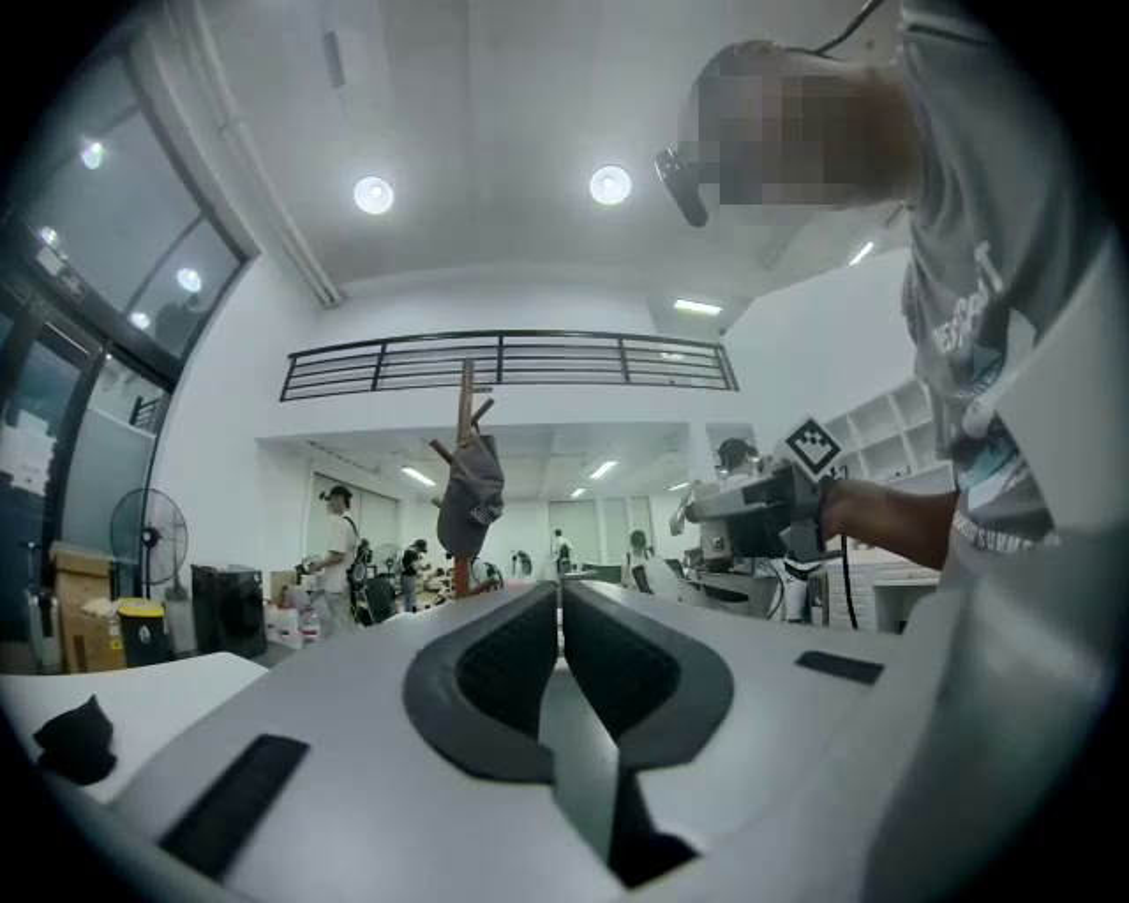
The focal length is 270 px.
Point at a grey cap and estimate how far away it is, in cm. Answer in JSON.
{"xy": [471, 500], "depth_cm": 49.8}
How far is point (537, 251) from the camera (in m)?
3.17
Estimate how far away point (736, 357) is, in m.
3.02
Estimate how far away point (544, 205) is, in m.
2.67
